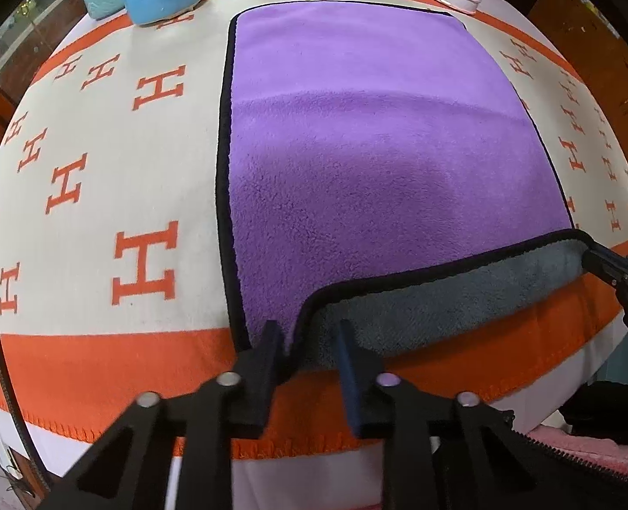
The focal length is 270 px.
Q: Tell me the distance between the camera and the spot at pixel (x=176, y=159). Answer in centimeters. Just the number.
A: 15
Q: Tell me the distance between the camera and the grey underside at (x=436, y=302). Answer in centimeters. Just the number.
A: 14
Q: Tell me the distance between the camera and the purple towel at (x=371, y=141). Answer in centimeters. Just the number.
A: 15
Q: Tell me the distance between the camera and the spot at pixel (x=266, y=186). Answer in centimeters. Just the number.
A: 14
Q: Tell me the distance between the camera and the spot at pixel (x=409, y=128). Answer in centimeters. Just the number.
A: 16
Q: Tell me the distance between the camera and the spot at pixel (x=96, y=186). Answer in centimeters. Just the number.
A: 14
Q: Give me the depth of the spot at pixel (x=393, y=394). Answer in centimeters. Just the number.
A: 7
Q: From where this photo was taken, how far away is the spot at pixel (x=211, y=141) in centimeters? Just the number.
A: 15
